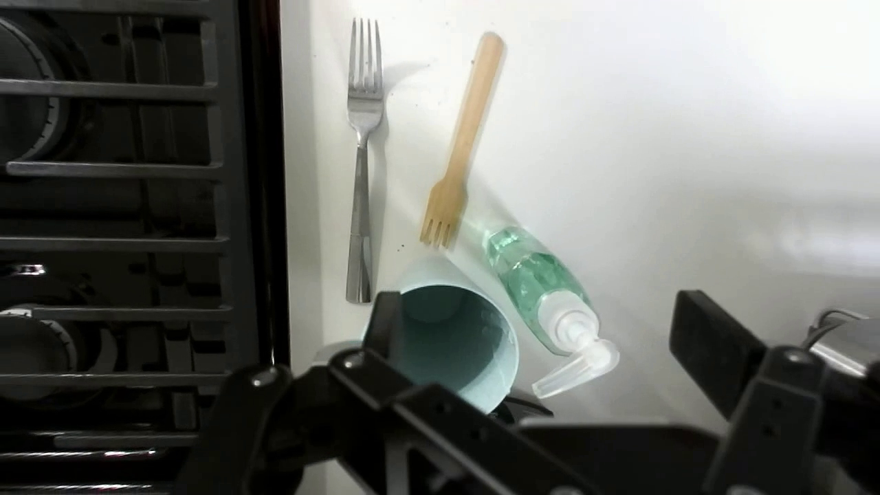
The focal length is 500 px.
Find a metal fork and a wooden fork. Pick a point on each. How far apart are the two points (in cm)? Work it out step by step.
Metal fork: pixel (362, 158), depth ≈ 36.9 cm
Wooden fork: pixel (464, 145), depth ≈ 37.8 cm
Offset across the image ≈ 7.6 cm
Depth offset = 37.8 − 36.9 = 0.9 cm
Straight-line distance = √(offset across the image² + depth offset²) = √(7.6² + 0.9²) = 7.7 cm
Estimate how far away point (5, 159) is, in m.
0.361
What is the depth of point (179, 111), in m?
0.367
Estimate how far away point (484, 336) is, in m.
0.348
